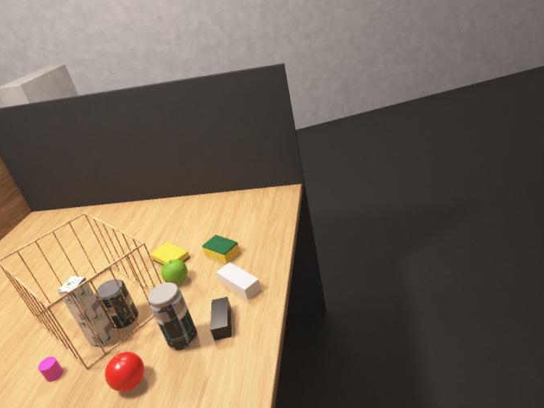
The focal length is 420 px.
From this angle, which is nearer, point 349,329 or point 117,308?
point 117,308

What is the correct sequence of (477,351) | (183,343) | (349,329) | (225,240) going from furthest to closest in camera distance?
(349,329)
(477,351)
(225,240)
(183,343)

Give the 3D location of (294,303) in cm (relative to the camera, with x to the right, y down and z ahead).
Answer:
(10.1, 45.1, 190.2)

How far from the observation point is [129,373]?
89.1cm

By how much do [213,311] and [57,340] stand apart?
1.382 feet

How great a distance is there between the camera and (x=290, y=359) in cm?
173.4

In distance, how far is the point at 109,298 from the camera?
3.410ft

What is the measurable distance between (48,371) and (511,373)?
4.854ft

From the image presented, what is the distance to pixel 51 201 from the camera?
1.761 meters

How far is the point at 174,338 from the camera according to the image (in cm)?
96.7

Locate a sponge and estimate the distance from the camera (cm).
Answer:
(221, 248), 124.3 cm

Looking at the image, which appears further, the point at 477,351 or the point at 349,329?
the point at 349,329

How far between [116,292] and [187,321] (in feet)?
0.688

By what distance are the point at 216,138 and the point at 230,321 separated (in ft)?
2.356

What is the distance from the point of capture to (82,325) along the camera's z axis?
1019 millimetres

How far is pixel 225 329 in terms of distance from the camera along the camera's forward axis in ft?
3.227

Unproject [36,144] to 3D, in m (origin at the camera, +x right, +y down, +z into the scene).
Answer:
(-0.894, -0.225, 1.621)

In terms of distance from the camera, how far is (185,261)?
1.290 meters

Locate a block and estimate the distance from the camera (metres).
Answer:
(221, 318), 1.003 metres
